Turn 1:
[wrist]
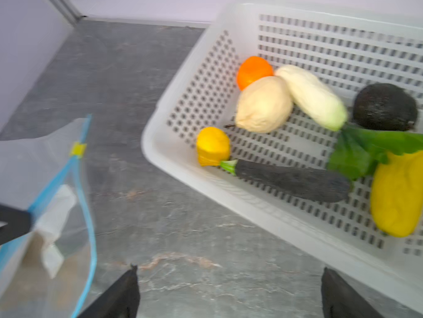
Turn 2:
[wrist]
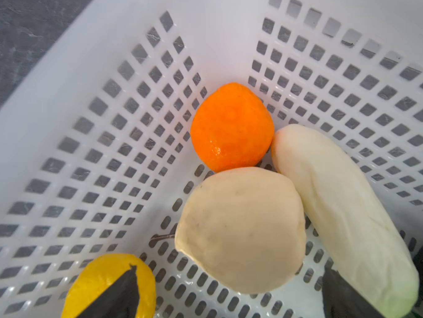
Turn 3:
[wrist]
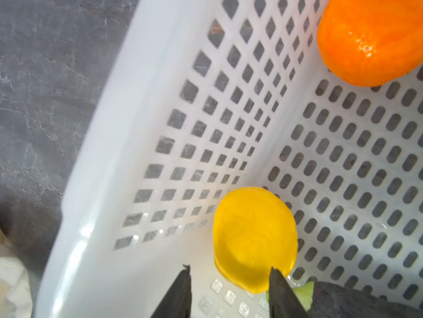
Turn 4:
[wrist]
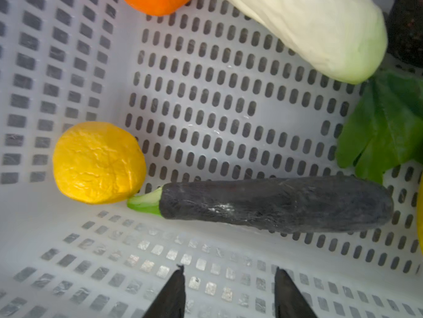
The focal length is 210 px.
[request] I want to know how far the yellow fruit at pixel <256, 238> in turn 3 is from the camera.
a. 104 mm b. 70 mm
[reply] a
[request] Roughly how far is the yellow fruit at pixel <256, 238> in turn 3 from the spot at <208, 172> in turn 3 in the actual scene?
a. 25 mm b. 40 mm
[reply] b
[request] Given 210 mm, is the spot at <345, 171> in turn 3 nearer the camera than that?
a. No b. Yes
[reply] b
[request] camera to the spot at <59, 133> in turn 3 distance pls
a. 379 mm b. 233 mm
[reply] b
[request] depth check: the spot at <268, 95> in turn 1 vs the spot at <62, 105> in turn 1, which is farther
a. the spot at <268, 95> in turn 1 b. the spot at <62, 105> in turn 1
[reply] b
